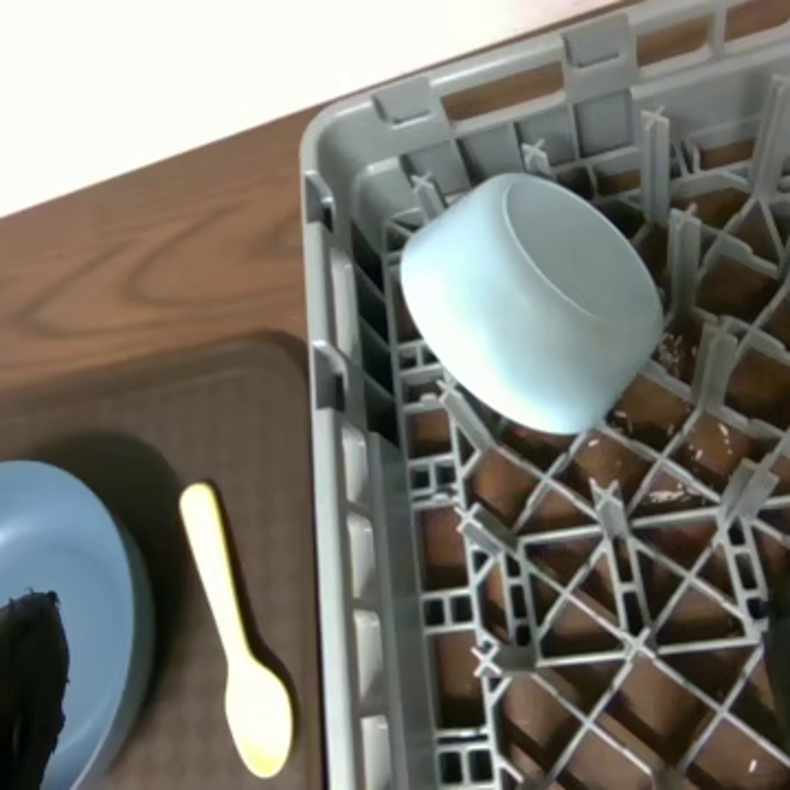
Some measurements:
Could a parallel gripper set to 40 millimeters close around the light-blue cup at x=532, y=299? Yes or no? No.
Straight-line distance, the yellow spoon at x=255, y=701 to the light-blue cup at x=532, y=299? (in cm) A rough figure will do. I'd say 24 centimeters.
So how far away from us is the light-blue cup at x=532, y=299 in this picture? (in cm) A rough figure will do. 28 centimeters from the camera.
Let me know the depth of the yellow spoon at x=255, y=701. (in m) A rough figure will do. About 0.36 meters.
